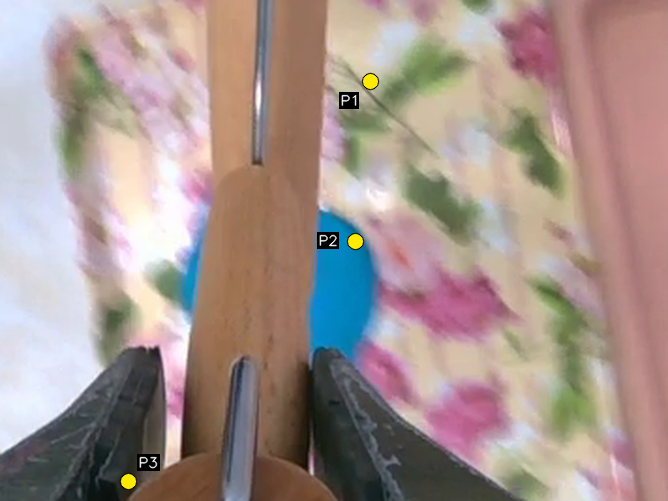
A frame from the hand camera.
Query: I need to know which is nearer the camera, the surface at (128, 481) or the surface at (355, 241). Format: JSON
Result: {"result": "surface at (128, 481)"}
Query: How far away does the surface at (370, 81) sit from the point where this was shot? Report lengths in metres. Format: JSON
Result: {"result_m": 0.355}
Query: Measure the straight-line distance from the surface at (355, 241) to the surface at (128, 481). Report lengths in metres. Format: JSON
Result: {"result_m": 0.266}
